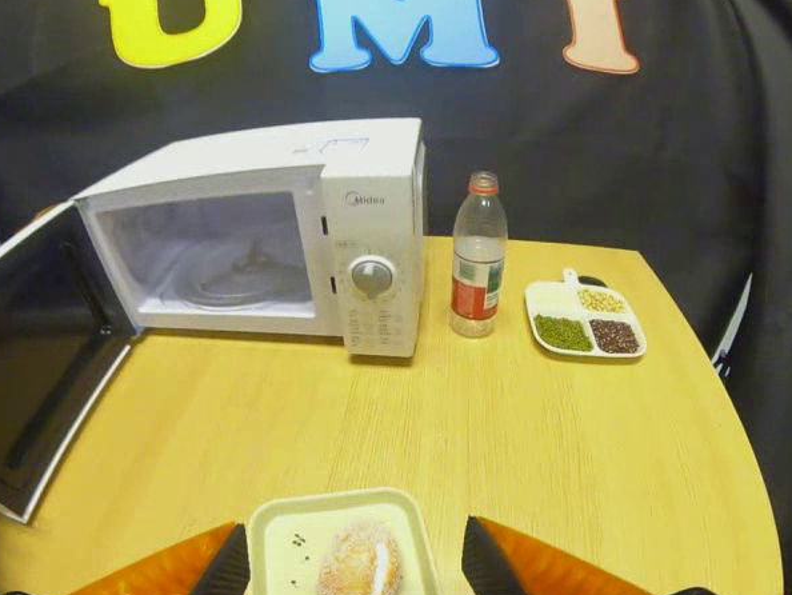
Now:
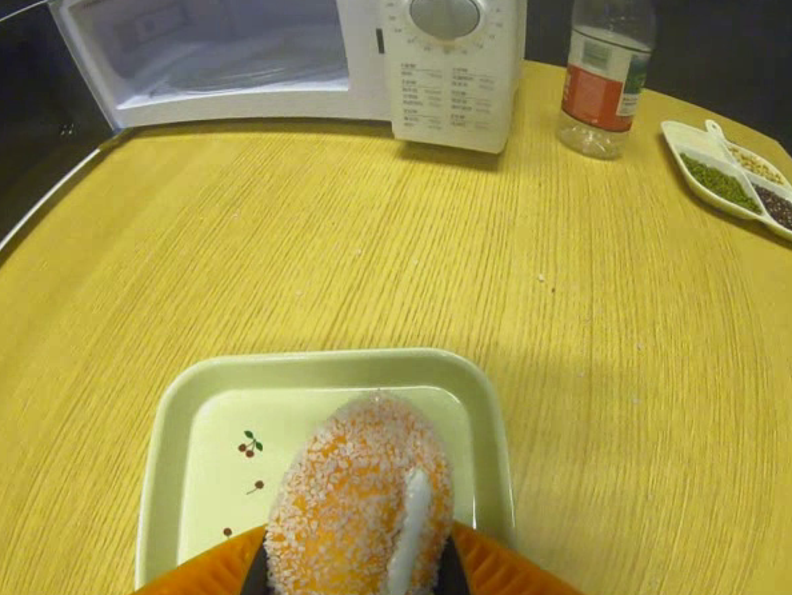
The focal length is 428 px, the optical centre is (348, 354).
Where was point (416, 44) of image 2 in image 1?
[357, 297]
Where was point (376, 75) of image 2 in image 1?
[332, 307]
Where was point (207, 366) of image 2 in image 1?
[269, 504]
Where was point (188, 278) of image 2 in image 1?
[238, 455]
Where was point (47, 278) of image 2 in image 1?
[124, 450]
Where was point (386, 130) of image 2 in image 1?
[339, 342]
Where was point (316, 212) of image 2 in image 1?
[307, 409]
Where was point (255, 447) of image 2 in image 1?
[301, 541]
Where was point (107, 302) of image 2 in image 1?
[184, 470]
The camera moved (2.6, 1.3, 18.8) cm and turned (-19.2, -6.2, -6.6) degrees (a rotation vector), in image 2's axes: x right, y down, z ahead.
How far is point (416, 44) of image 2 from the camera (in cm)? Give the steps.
In image 1: (357, 297)
Lens distortion: too large to triangulate
Depth: about 18.4 cm
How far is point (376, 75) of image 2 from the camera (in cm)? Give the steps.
In image 1: (332, 307)
Lens distortion: too large to triangulate
Depth: about 24.1 cm
